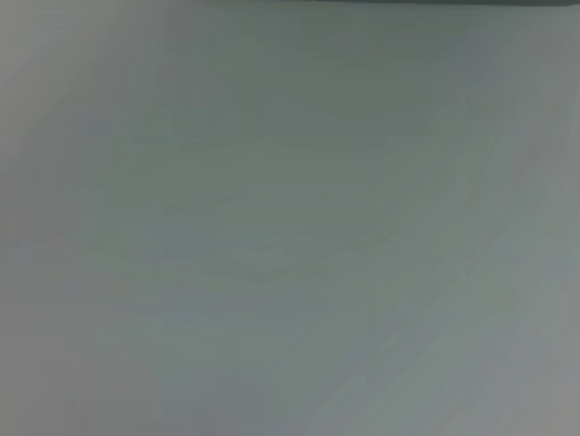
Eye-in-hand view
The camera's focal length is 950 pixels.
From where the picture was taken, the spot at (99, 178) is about 56.6 cm away.
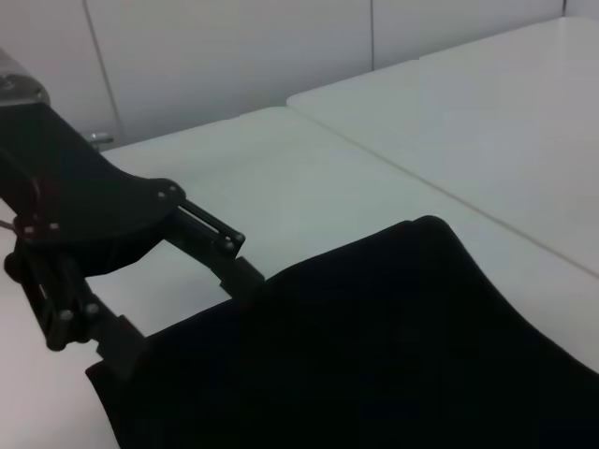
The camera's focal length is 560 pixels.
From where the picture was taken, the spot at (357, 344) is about 36.5 cm away.
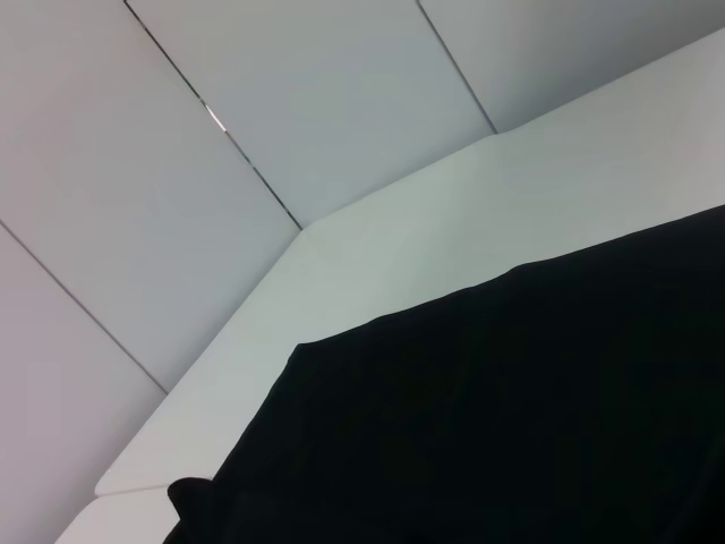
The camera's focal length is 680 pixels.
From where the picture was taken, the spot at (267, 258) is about 113.6 cm away.
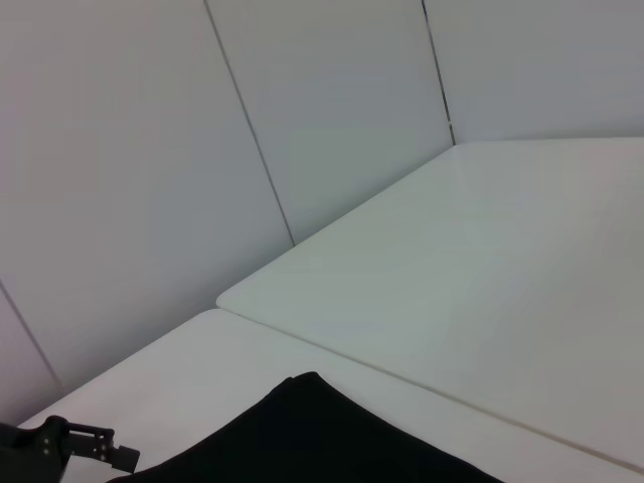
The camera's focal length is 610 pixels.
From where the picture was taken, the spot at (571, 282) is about 62.1 cm away.
